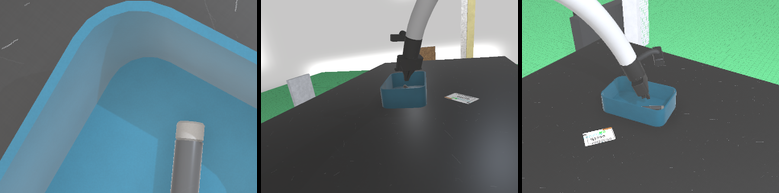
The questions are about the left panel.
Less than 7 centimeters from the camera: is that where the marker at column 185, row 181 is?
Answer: no
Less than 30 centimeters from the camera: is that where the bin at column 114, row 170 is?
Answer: yes
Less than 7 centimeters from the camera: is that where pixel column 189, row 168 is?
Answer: no
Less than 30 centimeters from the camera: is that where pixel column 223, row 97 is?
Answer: yes
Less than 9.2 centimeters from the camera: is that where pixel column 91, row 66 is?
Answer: no
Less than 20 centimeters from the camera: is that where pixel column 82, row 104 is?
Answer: yes
